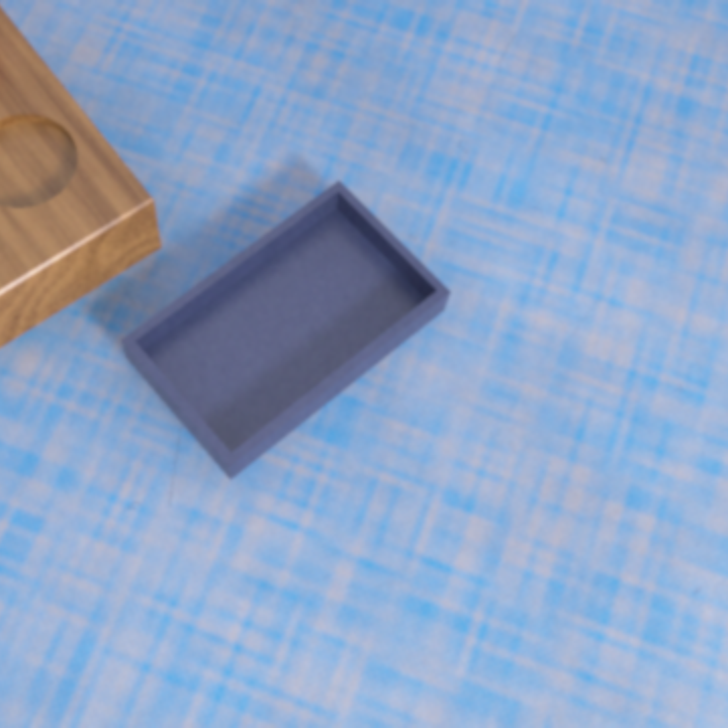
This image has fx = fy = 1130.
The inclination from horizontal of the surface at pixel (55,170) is 0°.
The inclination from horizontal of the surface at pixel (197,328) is 1°.
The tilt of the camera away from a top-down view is 23°.
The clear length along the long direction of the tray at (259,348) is 6.3 centimetres.
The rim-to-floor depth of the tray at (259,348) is 0.8 centimetres.
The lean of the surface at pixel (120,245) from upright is 0°.
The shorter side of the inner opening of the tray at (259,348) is 3.5 centimetres.
